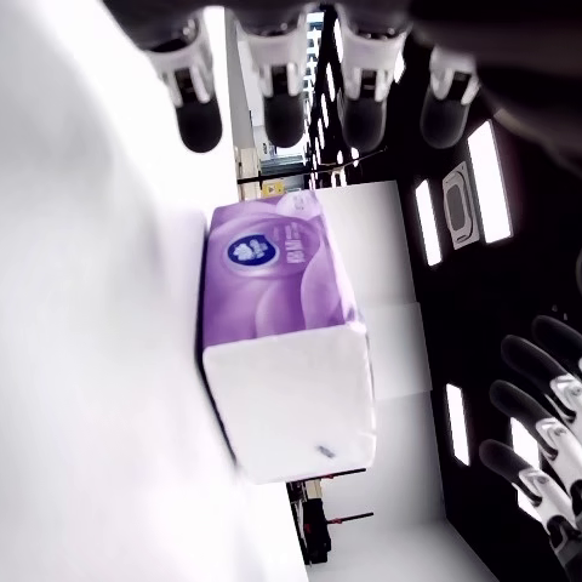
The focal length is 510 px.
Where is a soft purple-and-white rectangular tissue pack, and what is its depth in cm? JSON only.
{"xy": [286, 353], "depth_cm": 19.6}
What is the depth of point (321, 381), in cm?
20.9
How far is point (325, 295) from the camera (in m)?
0.210
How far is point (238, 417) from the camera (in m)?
0.215
